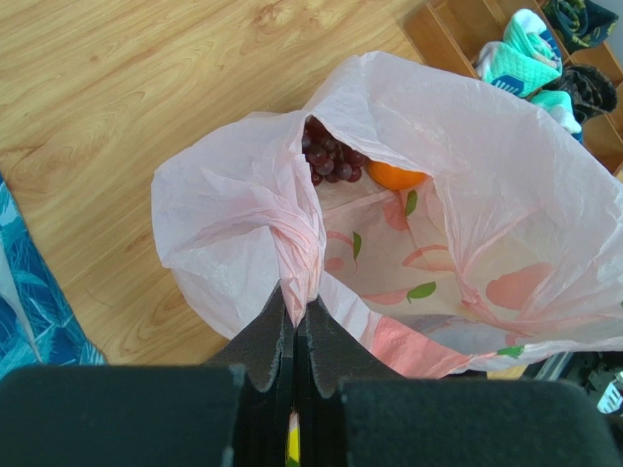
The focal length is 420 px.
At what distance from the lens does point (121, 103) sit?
0.405 meters

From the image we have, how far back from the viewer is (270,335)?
0.094 m

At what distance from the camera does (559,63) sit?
20.51 inches

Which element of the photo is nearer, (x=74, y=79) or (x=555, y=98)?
(x=74, y=79)

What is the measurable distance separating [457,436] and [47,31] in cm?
48.6

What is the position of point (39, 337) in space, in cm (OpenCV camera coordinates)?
(-22.5, 8.6, 33.7)

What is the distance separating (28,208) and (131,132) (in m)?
0.115

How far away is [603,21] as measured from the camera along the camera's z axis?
1.982ft

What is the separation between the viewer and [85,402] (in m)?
0.031

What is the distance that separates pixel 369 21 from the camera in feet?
1.742

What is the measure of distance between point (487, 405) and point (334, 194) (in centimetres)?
44.4

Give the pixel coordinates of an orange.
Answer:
[394, 176]

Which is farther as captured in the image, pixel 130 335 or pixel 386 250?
pixel 386 250

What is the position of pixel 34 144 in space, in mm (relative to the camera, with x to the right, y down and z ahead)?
(-252, -81, 372)

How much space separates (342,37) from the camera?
51.3cm

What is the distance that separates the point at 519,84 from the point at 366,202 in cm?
24.6

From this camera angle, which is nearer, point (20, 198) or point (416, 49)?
point (20, 198)

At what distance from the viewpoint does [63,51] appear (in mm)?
390
